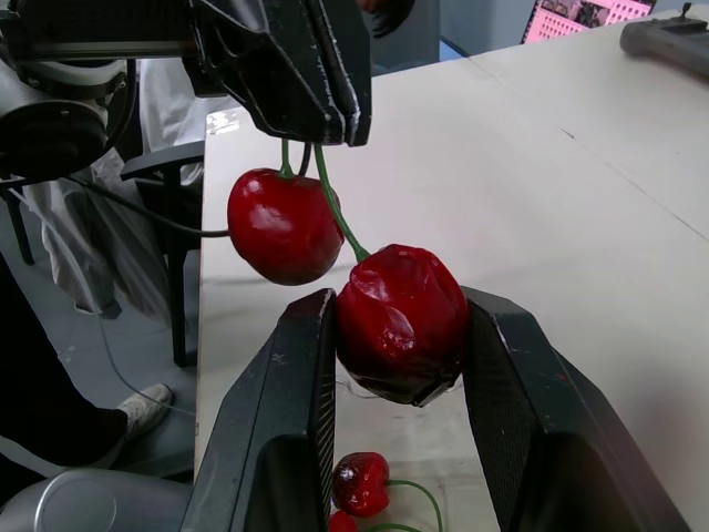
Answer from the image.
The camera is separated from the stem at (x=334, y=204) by 11cm.
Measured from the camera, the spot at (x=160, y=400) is 106cm away.
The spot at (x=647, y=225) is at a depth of 34cm.
